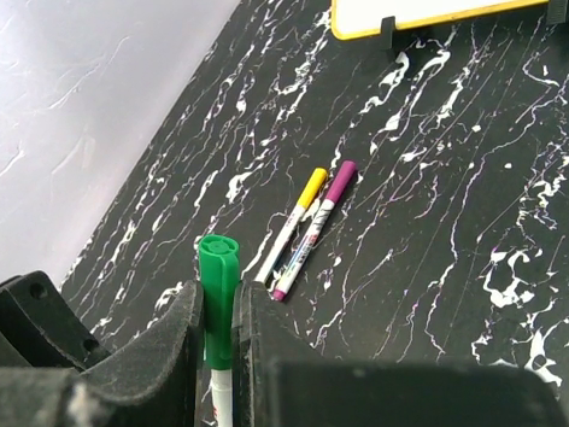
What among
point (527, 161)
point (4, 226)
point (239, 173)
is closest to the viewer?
point (527, 161)

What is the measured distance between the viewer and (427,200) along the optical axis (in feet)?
1.249

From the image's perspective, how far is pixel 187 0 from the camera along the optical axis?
2.522 ft

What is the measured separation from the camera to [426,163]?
1.317 ft

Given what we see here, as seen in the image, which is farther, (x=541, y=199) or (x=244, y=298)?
(x=541, y=199)

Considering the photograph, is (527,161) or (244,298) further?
(527,161)

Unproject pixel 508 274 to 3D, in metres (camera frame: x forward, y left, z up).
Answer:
(0.315, -0.144, -0.040)

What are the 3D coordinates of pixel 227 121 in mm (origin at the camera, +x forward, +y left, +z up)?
(628, 76, 121)

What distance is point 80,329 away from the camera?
19.1cm

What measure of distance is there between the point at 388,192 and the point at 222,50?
1.509ft

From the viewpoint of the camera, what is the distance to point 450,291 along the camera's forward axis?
331mm

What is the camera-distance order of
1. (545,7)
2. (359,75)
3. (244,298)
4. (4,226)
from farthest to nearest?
(4,226), (359,75), (545,7), (244,298)

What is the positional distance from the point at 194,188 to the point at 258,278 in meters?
0.199

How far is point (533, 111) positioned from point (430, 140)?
77 mm

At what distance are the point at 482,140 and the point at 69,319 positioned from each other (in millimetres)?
325

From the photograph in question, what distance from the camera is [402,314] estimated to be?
0.341 meters

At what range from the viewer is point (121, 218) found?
0.663 metres

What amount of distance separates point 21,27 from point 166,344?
67.8 centimetres

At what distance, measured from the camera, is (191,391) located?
0.289 feet

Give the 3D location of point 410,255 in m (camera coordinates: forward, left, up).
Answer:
(0.364, -0.094, -0.032)

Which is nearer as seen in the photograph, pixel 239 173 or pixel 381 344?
pixel 381 344

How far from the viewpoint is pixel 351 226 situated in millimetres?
412
